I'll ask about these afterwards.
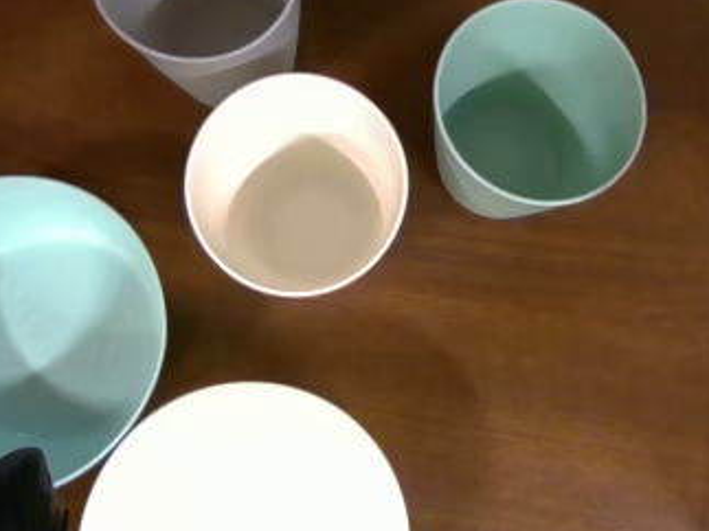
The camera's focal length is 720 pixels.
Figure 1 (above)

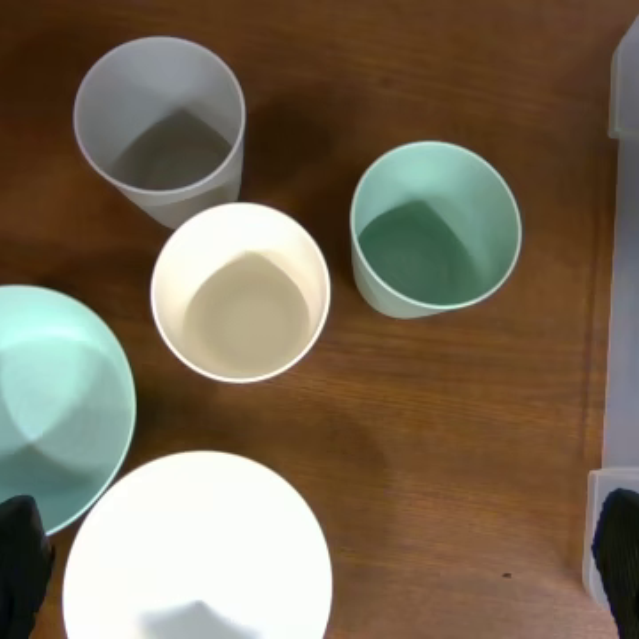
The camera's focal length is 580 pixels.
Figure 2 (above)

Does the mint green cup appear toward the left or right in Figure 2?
Right
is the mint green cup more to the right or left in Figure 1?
Right
